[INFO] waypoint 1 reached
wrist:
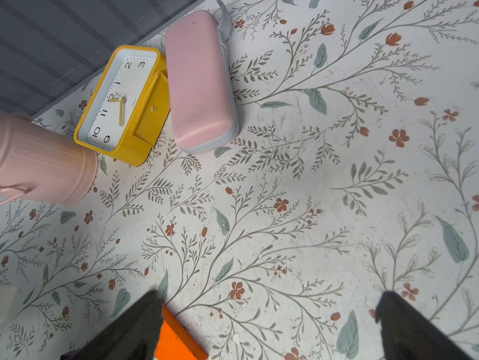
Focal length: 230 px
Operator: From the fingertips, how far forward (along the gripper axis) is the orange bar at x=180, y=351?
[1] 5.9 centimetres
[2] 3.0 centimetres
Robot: 1
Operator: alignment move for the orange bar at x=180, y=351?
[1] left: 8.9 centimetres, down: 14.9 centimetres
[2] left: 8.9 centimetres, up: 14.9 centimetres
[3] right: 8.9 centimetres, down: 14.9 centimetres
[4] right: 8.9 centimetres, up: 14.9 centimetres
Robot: 1
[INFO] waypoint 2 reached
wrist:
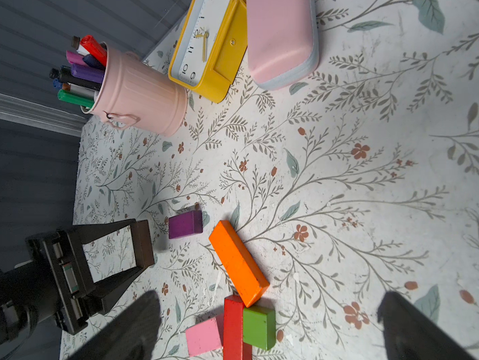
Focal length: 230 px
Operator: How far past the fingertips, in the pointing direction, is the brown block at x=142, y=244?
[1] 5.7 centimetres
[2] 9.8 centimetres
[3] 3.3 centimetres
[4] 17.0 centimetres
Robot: 4
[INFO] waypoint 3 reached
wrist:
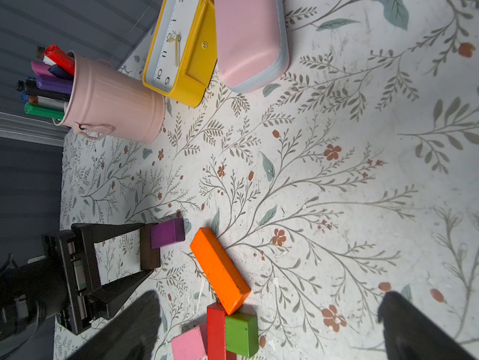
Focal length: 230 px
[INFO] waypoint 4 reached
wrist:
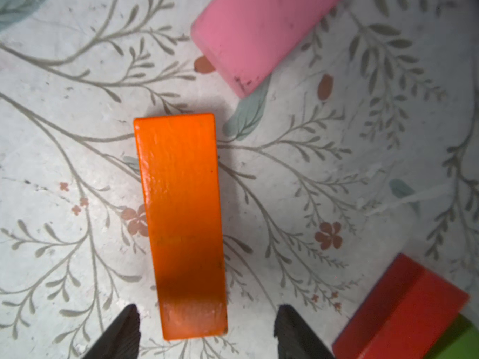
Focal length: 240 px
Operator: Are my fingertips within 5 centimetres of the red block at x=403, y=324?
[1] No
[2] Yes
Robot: 1
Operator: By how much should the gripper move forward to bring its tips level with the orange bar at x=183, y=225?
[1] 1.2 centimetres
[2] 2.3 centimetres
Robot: 1
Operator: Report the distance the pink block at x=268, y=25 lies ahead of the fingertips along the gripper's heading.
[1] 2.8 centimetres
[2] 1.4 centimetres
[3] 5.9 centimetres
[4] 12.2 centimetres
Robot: 1
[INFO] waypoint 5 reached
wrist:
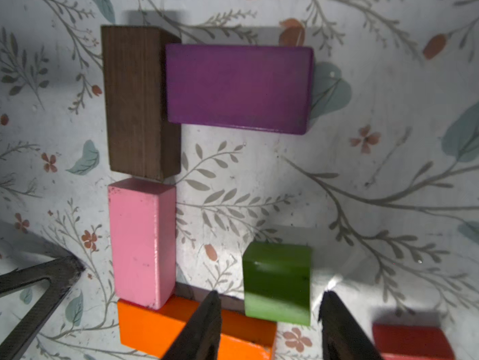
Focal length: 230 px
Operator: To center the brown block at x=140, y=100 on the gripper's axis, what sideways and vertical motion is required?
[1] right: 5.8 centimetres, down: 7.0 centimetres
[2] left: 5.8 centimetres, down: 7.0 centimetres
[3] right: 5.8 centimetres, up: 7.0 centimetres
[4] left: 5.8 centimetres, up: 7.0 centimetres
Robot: 4
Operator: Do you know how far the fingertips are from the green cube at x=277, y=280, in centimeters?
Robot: 0.8 centimetres
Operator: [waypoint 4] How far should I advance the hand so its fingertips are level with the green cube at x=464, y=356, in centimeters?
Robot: 0.5 centimetres
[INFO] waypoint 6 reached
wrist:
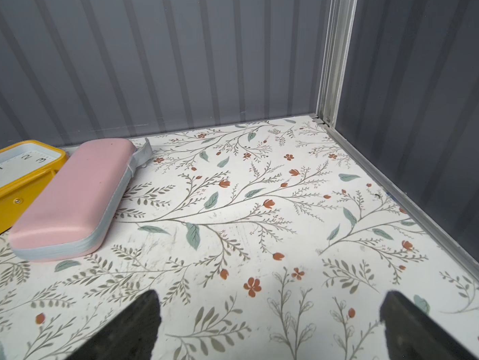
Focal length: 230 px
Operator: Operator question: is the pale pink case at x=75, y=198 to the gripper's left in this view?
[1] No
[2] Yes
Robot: 2
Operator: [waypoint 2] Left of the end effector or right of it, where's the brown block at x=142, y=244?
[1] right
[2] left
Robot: 2
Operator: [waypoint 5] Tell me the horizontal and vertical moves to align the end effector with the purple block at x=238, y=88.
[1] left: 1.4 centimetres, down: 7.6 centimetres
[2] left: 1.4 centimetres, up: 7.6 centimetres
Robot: 2
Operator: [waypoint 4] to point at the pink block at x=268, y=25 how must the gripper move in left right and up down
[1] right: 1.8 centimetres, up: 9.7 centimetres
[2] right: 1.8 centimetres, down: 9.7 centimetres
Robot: 1
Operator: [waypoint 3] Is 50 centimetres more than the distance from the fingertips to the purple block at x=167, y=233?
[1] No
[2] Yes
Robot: 2
